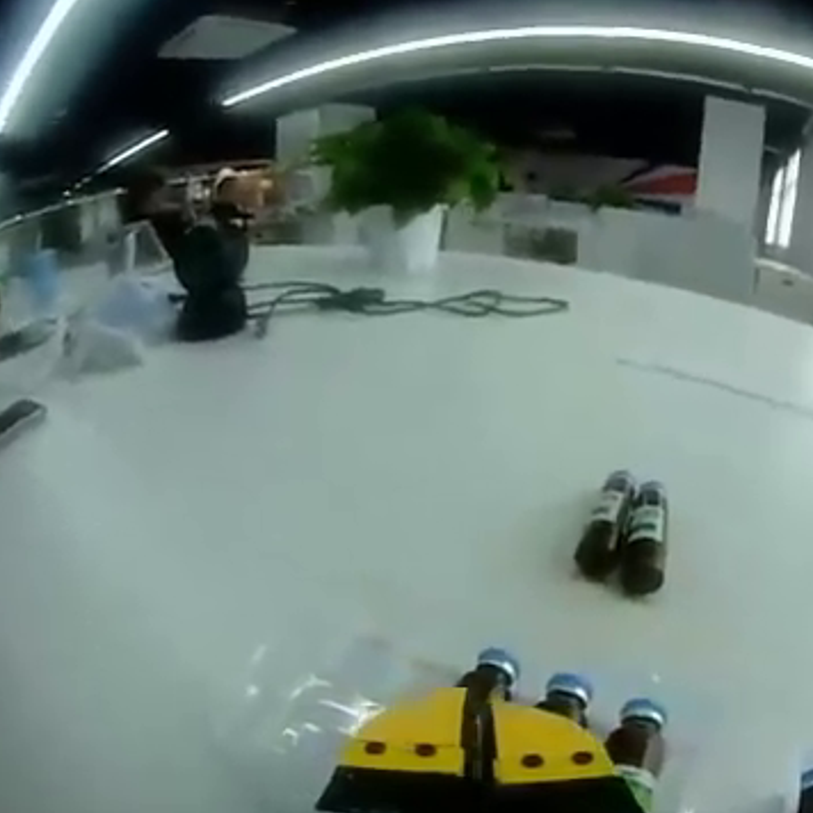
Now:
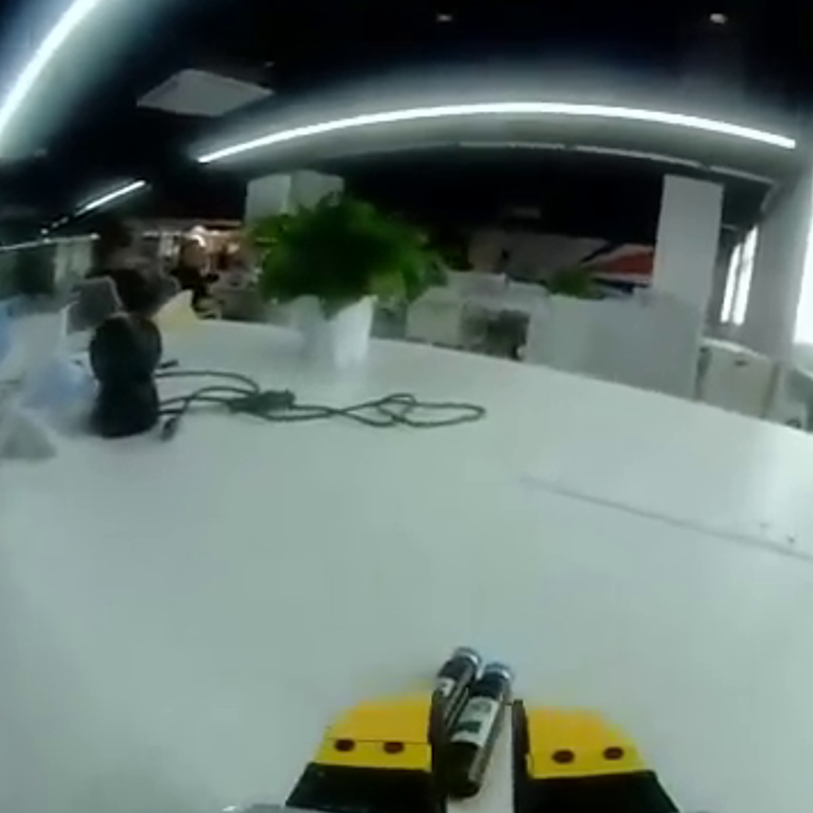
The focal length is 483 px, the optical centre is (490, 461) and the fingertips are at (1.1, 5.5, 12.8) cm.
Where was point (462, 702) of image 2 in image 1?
[630, 511]
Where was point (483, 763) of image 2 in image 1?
[662, 558]
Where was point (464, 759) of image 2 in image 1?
[644, 553]
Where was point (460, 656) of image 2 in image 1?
[617, 478]
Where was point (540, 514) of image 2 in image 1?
[645, 385]
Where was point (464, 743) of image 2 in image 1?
[643, 540]
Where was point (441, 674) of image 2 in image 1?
[606, 490]
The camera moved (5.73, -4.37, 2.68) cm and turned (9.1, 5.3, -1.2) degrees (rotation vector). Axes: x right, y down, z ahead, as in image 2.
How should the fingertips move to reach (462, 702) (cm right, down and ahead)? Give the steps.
Same point in image 1: (630, 511)
Lens distortion: too large to triangulate
Depth: about 19.1 cm
Right of the camera: about -1.2 cm
Down from the camera: about 10.5 cm
Offset = (right, down, depth) - fingertips = (-1.2, 10.5, 19.1) - (1.1, 5.5, 12.8) = (-2.3, 5.0, 6.3) cm
Between the fingers? no
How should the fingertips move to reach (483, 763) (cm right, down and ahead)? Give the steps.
Same point in image 1: (662, 558)
Lens distortion: too large to triangulate
Depth: about 16.1 cm
Right of the camera: about -0.3 cm
Down from the camera: about 11.8 cm
Offset = (right, down, depth) - fingertips = (-0.3, 11.8, 16.1) - (1.1, 5.5, 12.8) = (-1.4, 6.3, 3.3) cm
Between the fingers? no
